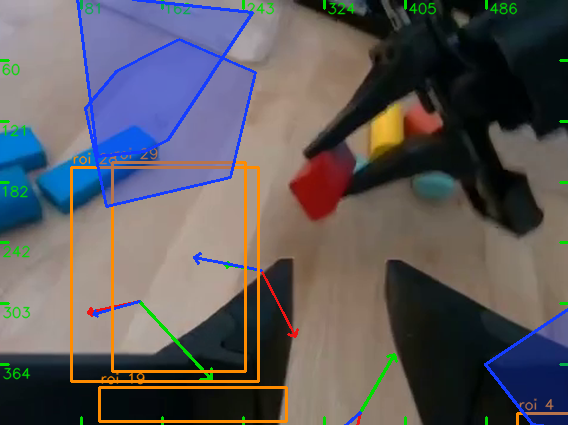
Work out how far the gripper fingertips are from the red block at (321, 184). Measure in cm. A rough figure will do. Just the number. 10
